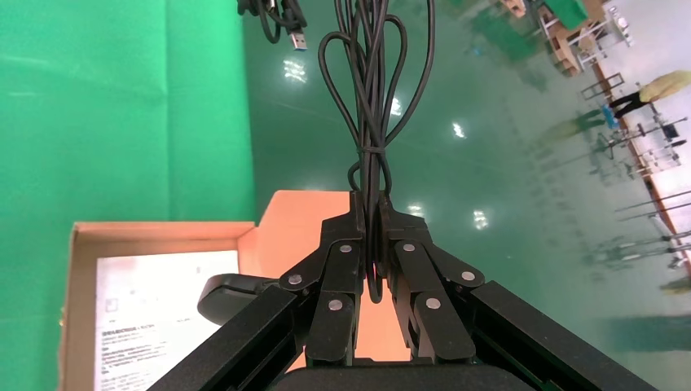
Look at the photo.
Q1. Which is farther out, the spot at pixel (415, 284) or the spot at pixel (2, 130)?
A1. the spot at pixel (2, 130)

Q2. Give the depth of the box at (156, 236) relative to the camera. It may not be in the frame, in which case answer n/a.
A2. 378 mm

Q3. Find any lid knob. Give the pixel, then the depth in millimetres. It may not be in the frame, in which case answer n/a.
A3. n/a

